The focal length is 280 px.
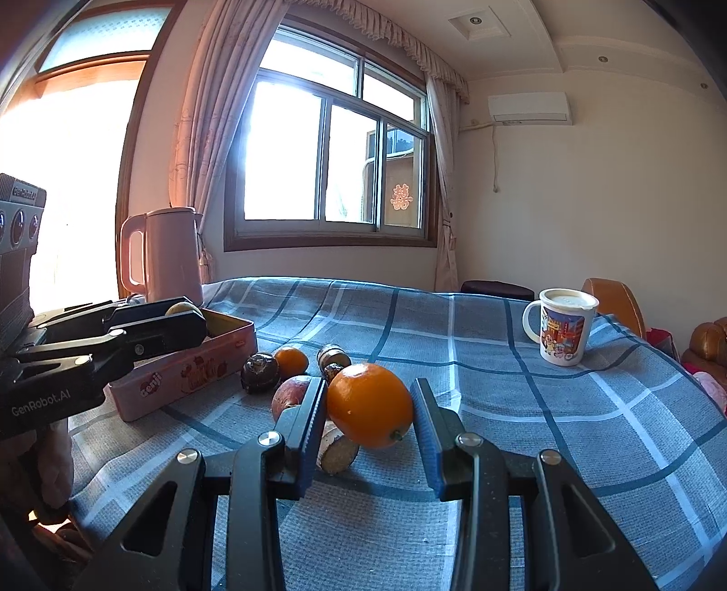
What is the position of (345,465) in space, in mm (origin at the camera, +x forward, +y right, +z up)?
(163, -14, -99)

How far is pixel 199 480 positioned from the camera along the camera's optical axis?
58 mm

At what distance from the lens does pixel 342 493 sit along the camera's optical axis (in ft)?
0.507

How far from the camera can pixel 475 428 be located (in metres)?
0.218

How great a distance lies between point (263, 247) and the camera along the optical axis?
1.350 meters

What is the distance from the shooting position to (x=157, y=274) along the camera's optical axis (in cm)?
45.1

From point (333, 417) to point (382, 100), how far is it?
250.7 cm

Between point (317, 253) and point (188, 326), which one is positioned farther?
point (317, 253)

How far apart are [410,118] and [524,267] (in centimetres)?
173.6

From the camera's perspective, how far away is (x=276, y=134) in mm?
1298

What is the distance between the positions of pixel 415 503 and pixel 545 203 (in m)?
2.567

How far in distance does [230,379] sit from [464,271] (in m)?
2.622

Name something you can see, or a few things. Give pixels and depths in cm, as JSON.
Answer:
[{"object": "apple", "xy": [290, 393], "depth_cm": 19.6}, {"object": "printed mug", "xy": [563, 332], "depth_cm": 32.1}, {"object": "brown fruit", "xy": [181, 308], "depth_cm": 12.7}, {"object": "pink tin", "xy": [181, 368], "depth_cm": 23.7}, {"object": "pink kettle", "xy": [164, 254], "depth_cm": 44.8}]

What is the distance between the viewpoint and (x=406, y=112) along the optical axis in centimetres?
208.9

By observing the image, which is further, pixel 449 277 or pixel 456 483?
pixel 449 277

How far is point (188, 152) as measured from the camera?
865 millimetres

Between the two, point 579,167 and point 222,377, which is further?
point 579,167

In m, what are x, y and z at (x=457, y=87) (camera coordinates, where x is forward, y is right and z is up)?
(1.946, 0.883, 2.196)
